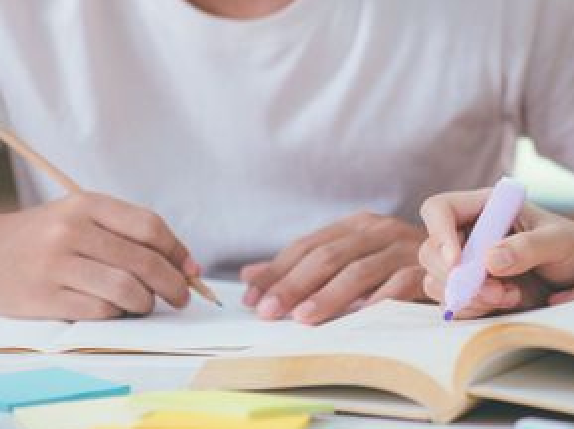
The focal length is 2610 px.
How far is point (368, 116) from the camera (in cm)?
196.0
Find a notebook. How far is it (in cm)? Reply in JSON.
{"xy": [54, 334], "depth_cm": 165.7}
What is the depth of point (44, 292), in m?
1.709
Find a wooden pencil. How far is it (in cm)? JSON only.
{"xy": [78, 189], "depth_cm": 175.1}
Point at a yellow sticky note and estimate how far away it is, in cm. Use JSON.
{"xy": [229, 404], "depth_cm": 137.3}
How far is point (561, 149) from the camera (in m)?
2.010
